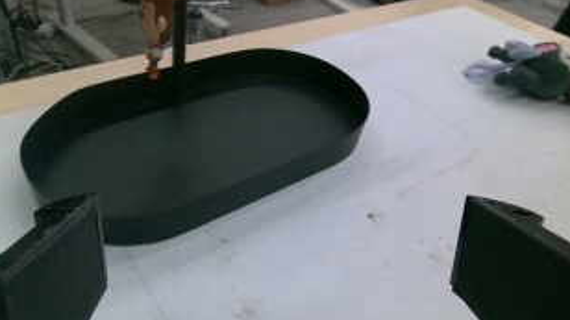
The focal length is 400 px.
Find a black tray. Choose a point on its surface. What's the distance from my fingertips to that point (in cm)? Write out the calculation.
Where the fingertips would meet: pixel (273, 219), depth ≈ 11.4 cm
Black tray: pixel (185, 143), depth ≈ 34.2 cm
Forward = object depth − fingertip depth = 34.2 − 11.4 = 22.8 cm
Right of the fingertips ≈ -5.5 cm
Down from the fingertips ≈ -4.9 cm
Straight-line distance = √(forward² + right² + down²) = √(22.8² + (-5.5)² + (-4.9)²) = 24.0 cm
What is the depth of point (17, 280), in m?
0.062
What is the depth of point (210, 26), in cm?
181.3
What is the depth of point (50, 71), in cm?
151.1
